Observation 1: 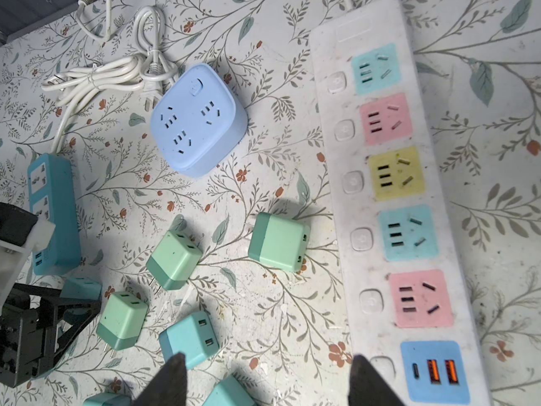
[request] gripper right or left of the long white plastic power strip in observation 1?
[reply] Left.
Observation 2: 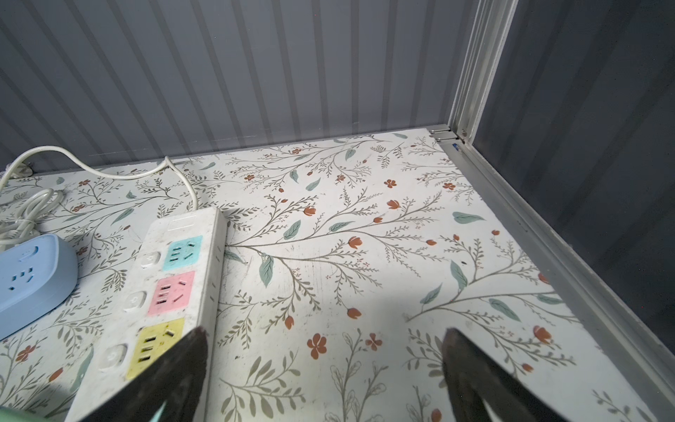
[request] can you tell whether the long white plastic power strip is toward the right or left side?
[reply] Left.
